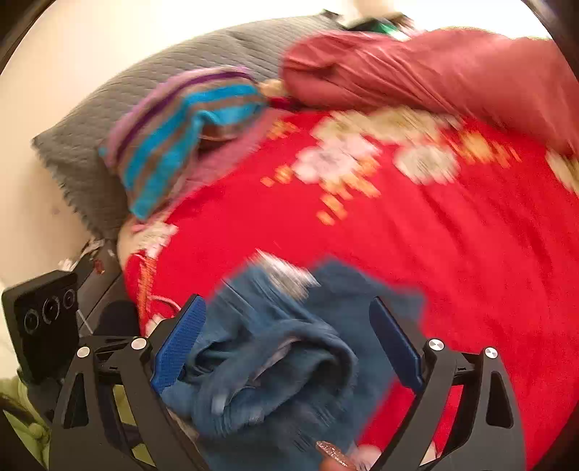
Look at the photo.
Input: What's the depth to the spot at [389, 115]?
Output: 417 millimeters.
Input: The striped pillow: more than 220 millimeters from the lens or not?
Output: Yes.
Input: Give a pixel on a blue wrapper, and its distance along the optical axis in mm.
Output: Can't see any blue wrapper.
